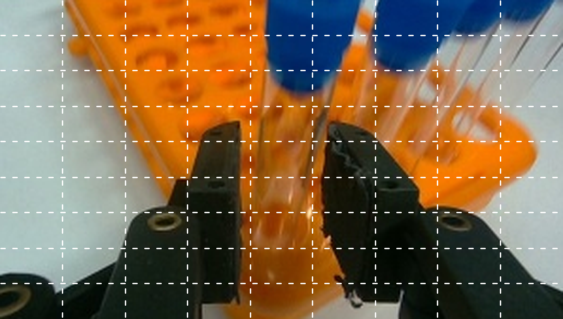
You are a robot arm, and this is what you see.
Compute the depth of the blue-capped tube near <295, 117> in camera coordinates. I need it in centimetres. 8 cm
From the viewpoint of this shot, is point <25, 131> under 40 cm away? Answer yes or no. Yes
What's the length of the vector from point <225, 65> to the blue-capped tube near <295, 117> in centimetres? 10 cm
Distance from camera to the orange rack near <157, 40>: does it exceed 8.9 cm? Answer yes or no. Yes
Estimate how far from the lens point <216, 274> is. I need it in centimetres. 8 cm
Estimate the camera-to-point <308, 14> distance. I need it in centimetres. 6 cm
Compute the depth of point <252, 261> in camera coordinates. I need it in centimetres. 12 cm
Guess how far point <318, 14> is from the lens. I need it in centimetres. 6 cm
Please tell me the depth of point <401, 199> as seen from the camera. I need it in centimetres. 7 cm
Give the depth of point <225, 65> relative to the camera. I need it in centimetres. 17 cm
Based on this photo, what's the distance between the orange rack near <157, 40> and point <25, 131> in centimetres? 9 cm
